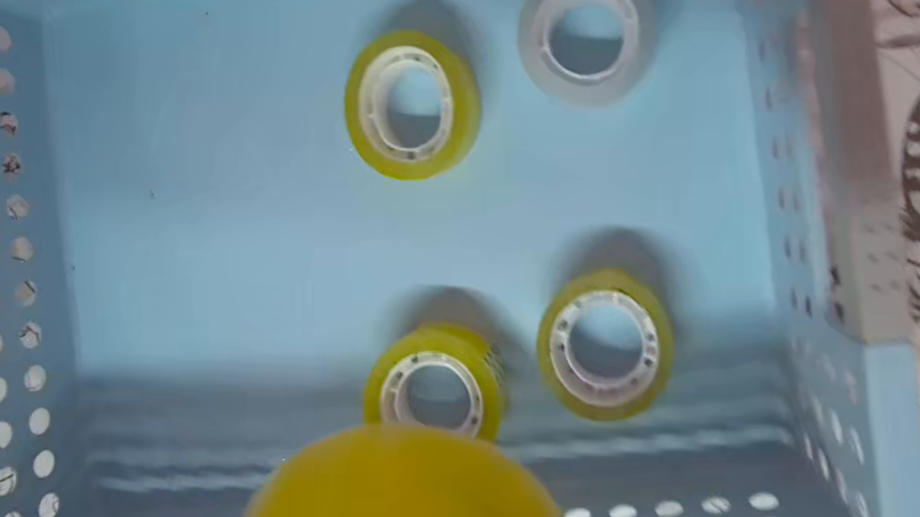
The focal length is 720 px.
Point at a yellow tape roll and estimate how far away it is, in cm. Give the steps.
Pixel: (401, 53)
Edge pixels: (344, 105), (479, 105)
Size in pixels = 479 - 344 = 135 px
True size ≈ 4.7 cm
Depth = focal length × true size / size in pixels = 720 × 4.7 / 135 = 25.1 cm
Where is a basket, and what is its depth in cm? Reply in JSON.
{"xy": [87, 26], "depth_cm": 28.5}
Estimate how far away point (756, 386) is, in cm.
25.1
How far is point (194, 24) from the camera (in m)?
0.279
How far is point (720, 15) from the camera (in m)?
0.252
